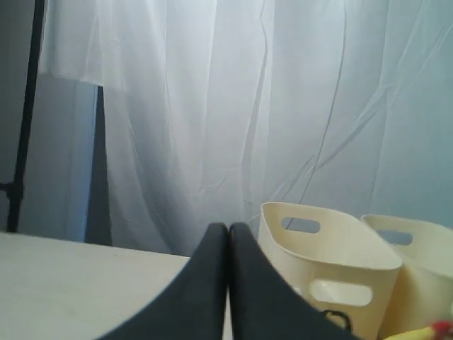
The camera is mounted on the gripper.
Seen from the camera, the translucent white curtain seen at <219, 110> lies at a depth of 80.7 cm.
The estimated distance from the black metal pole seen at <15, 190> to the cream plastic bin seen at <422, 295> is 80.7 cm.
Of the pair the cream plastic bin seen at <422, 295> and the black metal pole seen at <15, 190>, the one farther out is the black metal pole.
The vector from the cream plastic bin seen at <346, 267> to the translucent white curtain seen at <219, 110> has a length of 47.8 cm.
